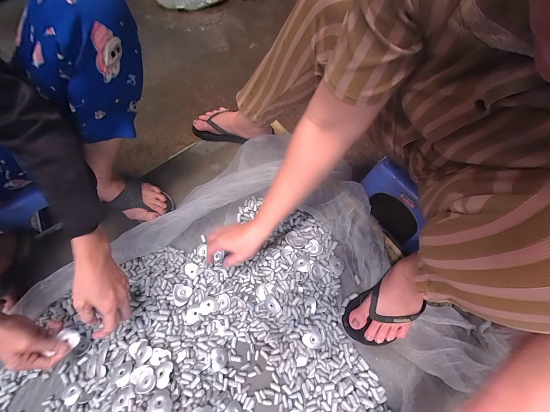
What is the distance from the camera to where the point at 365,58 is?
236 millimetres

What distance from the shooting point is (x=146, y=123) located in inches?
34.76

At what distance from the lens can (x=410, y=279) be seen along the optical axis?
0.441 m

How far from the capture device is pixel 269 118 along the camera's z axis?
54.6cm

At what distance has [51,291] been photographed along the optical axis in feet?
1.569

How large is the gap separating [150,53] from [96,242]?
94.3 centimetres

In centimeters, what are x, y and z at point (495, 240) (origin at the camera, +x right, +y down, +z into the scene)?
(17.3, 2.7, 18.6)

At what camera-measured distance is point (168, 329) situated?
44.8cm

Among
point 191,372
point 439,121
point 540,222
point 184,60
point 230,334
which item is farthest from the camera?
point 184,60

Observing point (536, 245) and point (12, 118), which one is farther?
point (12, 118)

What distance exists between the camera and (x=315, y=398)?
0.425 meters

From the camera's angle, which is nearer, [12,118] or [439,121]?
[439,121]

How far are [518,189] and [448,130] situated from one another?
9.7cm

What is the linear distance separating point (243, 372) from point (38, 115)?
531mm

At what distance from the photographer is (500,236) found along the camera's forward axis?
0.600ft

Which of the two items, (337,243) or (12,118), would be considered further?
(337,243)

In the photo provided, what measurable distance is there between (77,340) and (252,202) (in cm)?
42.1

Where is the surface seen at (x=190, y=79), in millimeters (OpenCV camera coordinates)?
(-353, -525, 991)

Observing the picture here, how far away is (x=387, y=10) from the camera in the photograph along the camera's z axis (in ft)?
0.651

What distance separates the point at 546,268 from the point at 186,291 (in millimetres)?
507

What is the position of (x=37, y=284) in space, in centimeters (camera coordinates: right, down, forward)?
(-46.1, 15.3, 46.3)

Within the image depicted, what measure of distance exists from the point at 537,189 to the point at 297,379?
17.69 inches

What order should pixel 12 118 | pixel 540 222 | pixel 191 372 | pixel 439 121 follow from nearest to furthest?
pixel 540 222 < pixel 439 121 < pixel 12 118 < pixel 191 372
